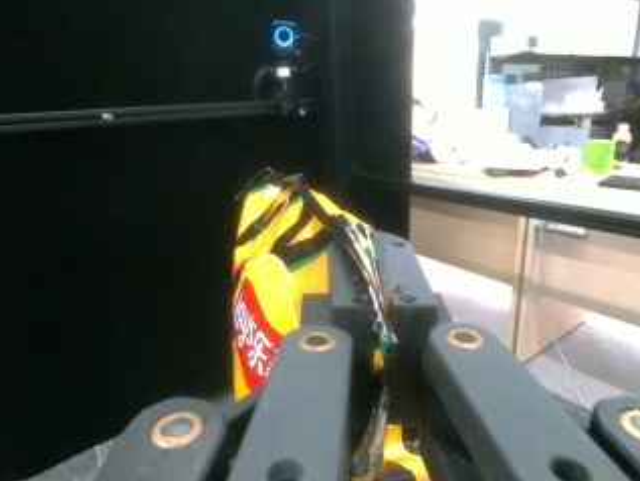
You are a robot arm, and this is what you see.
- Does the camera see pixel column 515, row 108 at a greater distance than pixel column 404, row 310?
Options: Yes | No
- Yes
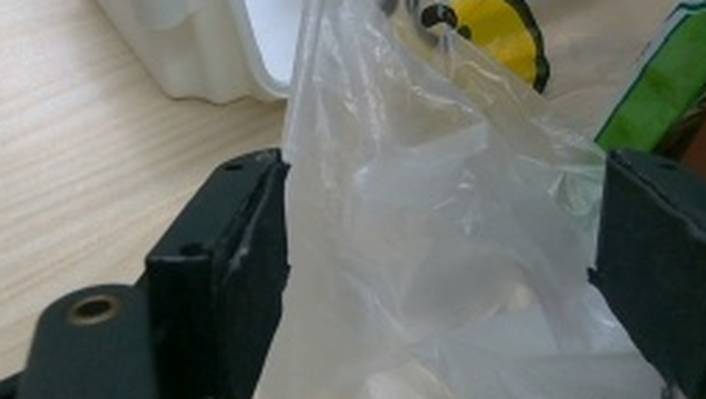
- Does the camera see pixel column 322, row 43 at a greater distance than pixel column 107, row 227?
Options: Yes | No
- No
